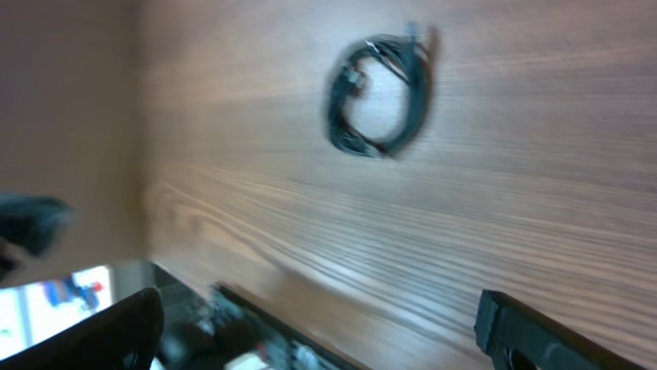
Query: Quick one: depth of the point at (373,304)?
[a] 31in
[b] 16in
Result: [b] 16in
Query: Depth-wise, which is further back, the point at (149,328) or the point at (540,248)?
[a] the point at (540,248)
[b] the point at (149,328)
Result: [a] the point at (540,248)
Query: I need the actual distance from the point at (646,235) to the point at (185,327), not the on-screen one.
[a] 21in
[b] 11in
[c] 6in
[d] 3in
Result: [a] 21in
Query: Find the distance between the point at (185,327) and the camera.
[a] 42in
[b] 19in
Result: [b] 19in
